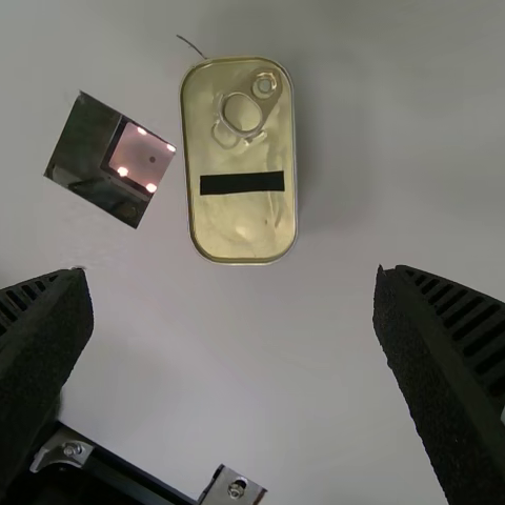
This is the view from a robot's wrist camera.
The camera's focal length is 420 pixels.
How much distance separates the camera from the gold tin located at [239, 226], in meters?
About 0.204 meters
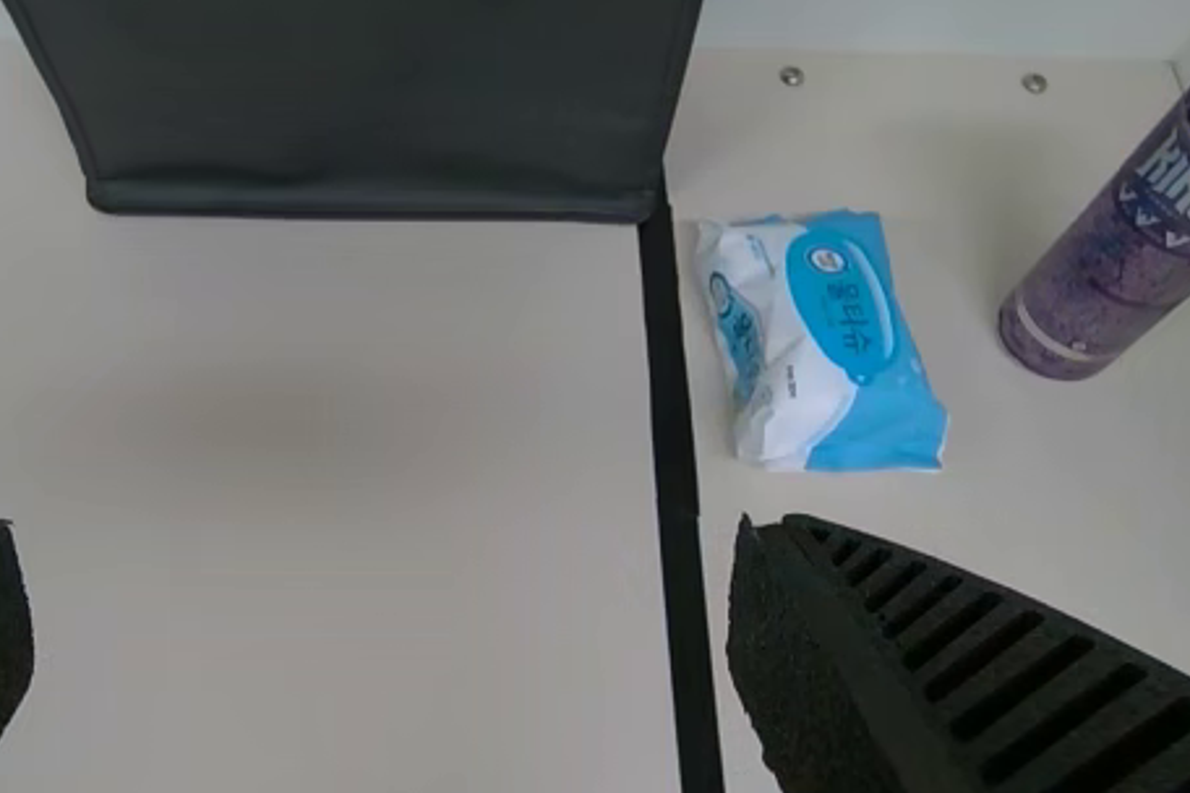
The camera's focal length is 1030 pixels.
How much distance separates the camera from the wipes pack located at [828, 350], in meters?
About 0.443 meters
